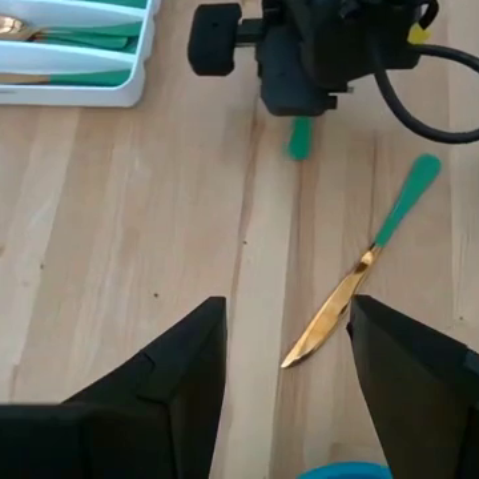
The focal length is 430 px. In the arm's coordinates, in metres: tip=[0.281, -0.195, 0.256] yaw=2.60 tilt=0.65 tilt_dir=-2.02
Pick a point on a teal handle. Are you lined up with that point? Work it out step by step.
Teal handle: pixel (426, 164)
Where the gripper would land if it went straight down: (282, 360)
Offset right in the picture ≈ 0.137 m
Offset up in the picture ≈ 0.172 m
Picture right, in the arm's axes = (cos(yaw), sin(yaw)) = (cos(2.60), sin(2.60)) = (-0.857, 0.516)
Picture up, in the arm's axes = (-sin(yaw), cos(yaw)) = (-0.516, -0.857)
Move = offset right × picture right + offset up × picture up = 0.137 × (-0.857, 0.516) + 0.172 × (-0.516, -0.857) = (-0.206, -0.077) m
Target = tip + move = (0.281, -0.195) + (-0.206, -0.077) = (0.075, -0.272) m
Length of the move = √((-0.206)² + (-0.077)²) = 0.220 m
Lined up (within 0.02 m)? 0.220 ≥ 0.02, so no
